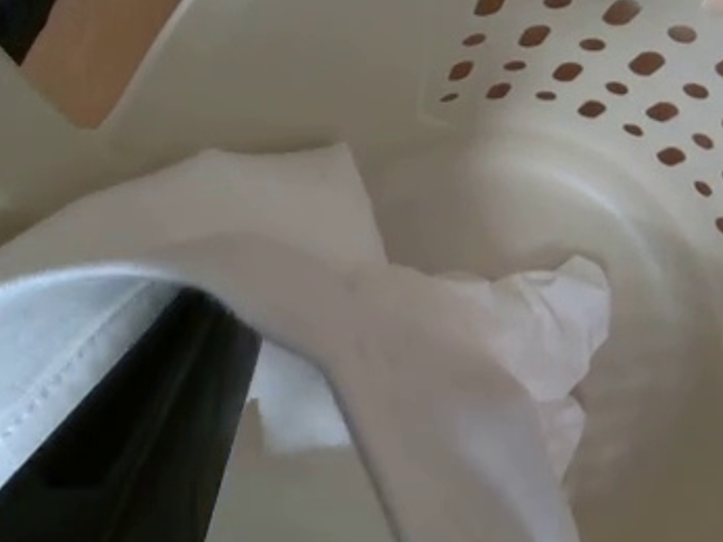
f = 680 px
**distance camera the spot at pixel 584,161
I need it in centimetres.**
The depth is 46.0 cm.

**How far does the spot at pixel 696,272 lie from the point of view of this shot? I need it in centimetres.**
Its depth is about 46.0 cm.

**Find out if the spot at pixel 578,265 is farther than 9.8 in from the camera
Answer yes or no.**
Yes

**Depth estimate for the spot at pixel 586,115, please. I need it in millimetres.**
Looks like 419 mm.

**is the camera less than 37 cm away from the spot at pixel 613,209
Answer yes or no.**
No

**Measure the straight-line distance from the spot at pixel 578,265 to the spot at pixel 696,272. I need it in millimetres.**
Best guess: 86 mm.

